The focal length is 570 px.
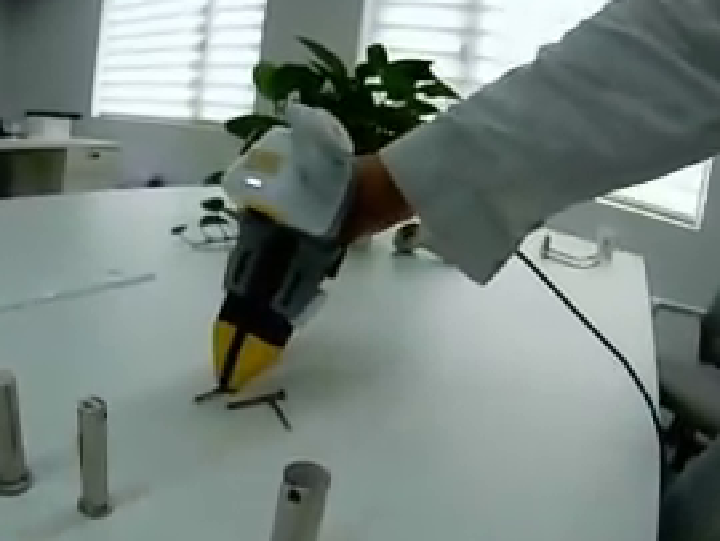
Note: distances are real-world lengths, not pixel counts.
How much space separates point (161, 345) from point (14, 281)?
23.2 centimetres

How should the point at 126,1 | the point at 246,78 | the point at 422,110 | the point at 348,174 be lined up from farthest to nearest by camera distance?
the point at 126,1 > the point at 246,78 > the point at 422,110 > the point at 348,174

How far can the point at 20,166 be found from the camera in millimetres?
3119

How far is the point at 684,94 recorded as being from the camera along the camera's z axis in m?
0.311

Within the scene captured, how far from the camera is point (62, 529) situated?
220 mm

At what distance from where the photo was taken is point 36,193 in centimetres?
305.8

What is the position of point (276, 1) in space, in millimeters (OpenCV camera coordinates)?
(-409, -1534, 2915)

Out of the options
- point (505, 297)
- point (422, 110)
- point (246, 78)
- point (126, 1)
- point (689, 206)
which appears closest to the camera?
point (505, 297)

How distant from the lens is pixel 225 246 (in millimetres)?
837

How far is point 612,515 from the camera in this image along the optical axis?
12.60 inches

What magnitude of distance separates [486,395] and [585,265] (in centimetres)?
94.9

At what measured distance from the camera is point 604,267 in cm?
135.5

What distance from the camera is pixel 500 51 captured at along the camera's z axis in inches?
94.11

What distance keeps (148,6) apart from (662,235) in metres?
3.519

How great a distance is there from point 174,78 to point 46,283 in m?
3.280

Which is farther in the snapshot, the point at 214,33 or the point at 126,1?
the point at 126,1

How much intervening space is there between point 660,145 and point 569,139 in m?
0.064

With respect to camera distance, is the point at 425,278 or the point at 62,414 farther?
the point at 425,278

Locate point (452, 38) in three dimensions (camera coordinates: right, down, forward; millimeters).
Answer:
(473, -1089, 2493)

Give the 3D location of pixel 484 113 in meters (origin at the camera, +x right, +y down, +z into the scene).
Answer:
(0.089, -0.108, 0.374)

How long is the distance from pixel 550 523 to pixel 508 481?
0.048 metres

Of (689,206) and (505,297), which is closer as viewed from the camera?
(505,297)

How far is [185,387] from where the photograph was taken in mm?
388
